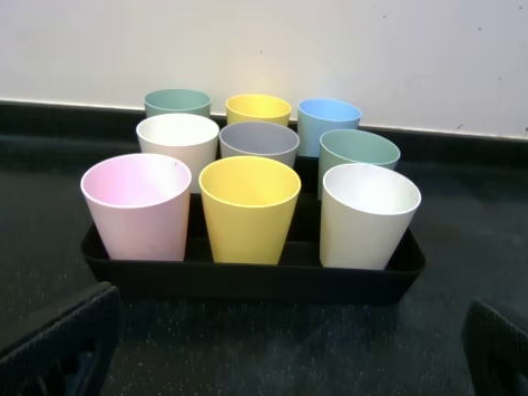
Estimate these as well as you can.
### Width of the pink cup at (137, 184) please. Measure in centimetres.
About 6 centimetres

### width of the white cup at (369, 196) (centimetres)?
About 6 centimetres

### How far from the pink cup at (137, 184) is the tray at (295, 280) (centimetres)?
About 14 centimetres

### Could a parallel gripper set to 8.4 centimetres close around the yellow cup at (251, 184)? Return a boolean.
True

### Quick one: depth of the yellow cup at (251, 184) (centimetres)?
About 30 centimetres

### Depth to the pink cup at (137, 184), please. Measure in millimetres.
About 278 millimetres

